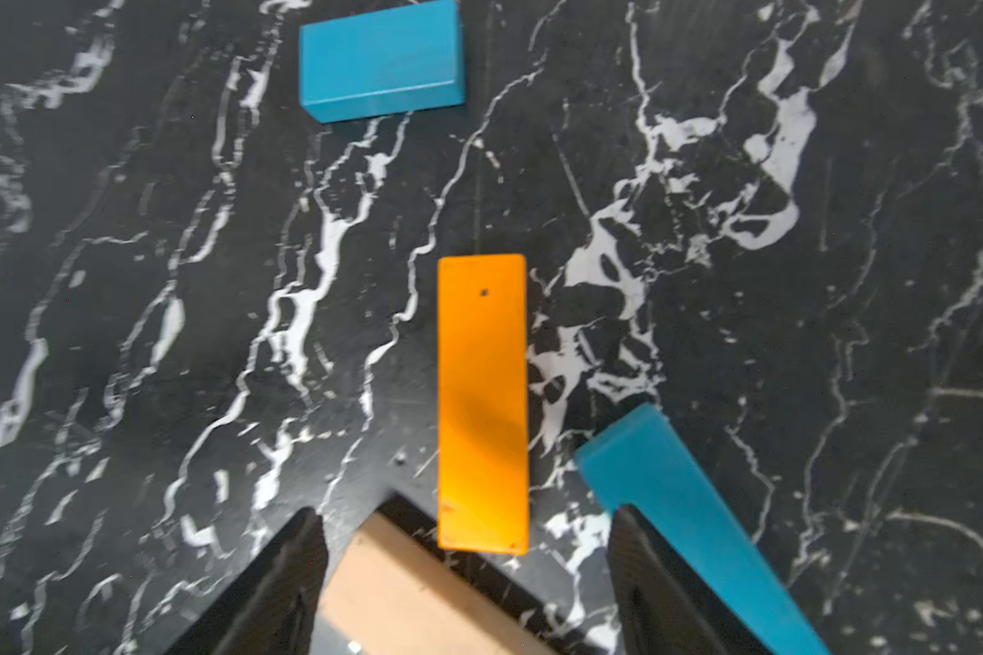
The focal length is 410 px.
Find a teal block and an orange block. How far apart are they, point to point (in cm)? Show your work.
Teal block: at (381, 62), depth ≈ 14.8 cm
Orange block: at (483, 523), depth ≈ 12.8 cm
Difference across the image ≈ 14.8 cm
Depth difference = 14.8 - 12.8 = 2.0 cm
Straight-line distance = √(difference across the image² + depth difference²) = √(14.8² + 2.0²) = 14.9 cm
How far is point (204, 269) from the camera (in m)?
0.17
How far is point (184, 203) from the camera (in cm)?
17.6
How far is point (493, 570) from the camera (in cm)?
14.1
